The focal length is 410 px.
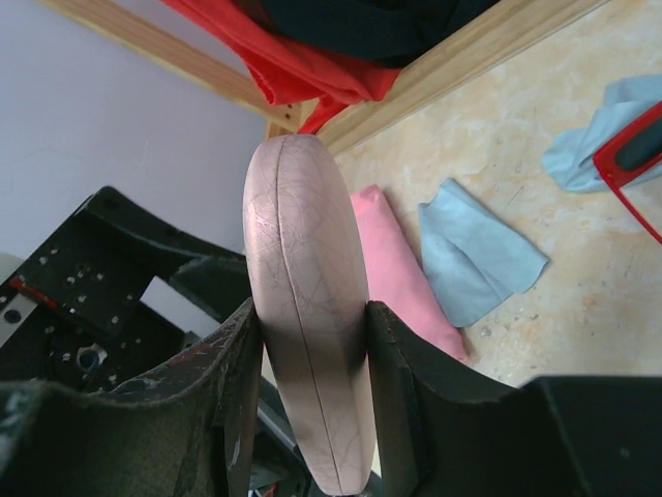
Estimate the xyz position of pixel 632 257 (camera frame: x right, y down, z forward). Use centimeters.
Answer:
(20.4, 0.4, 27.0)

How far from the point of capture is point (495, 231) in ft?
1.152

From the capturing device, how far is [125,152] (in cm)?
66.7

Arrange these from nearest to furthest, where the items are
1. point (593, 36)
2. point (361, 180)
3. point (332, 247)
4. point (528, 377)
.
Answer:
point (332, 247) → point (528, 377) → point (593, 36) → point (361, 180)

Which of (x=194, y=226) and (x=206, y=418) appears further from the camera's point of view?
(x=194, y=226)

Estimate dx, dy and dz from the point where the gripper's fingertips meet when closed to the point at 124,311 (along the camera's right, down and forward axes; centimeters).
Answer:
(-9.7, 0.9, 4.7)

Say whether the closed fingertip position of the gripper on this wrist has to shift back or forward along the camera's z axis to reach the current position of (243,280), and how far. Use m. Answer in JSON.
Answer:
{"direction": "forward", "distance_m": 0.051}

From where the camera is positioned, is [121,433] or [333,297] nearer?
[121,433]

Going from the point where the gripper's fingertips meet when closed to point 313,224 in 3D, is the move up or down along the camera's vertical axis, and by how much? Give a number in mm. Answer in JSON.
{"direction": "up", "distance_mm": 27}

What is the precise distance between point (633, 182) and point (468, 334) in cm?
16.8

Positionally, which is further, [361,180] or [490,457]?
[361,180]

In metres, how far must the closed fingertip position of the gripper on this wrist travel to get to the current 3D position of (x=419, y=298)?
0.243

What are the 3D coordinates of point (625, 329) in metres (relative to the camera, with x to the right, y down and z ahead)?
(0.194, 0.051, 0.263)

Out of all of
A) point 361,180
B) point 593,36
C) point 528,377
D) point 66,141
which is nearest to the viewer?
point 528,377

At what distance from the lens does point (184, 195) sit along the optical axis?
0.731 meters

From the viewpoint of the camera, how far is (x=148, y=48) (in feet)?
1.787

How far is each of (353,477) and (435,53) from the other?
1.256 ft

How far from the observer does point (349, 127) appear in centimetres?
51.6

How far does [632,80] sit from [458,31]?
0.155 meters

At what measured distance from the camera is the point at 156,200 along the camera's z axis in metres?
0.704

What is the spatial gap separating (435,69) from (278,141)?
349mm

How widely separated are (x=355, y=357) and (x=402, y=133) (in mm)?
409

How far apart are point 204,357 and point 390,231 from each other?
0.351 meters

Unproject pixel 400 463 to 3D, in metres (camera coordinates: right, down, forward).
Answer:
(0.014, 0.042, 0.080)

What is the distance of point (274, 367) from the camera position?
0.124 metres

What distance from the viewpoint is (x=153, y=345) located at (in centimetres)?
21.7

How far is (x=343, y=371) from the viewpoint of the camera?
0.120 metres
